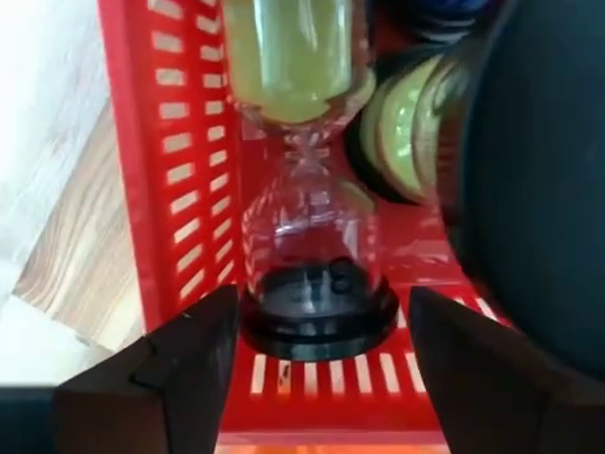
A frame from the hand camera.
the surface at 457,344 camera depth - 8.2 cm
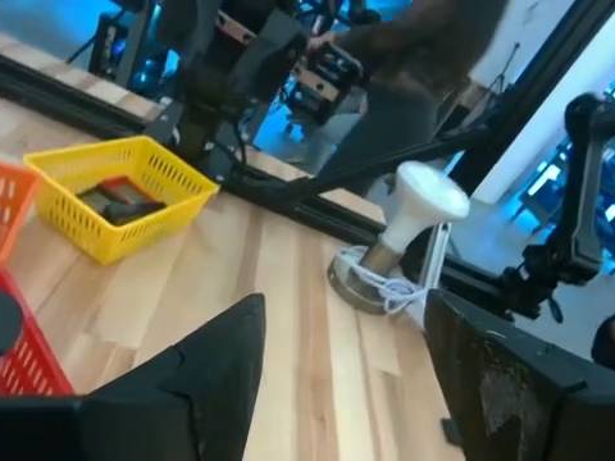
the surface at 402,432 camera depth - 38.4 cm
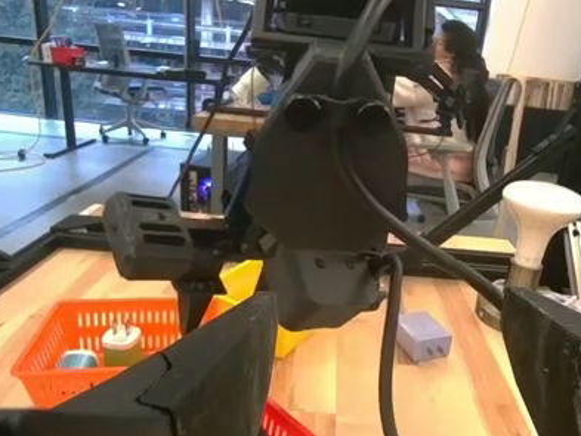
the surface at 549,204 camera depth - 50.5 cm
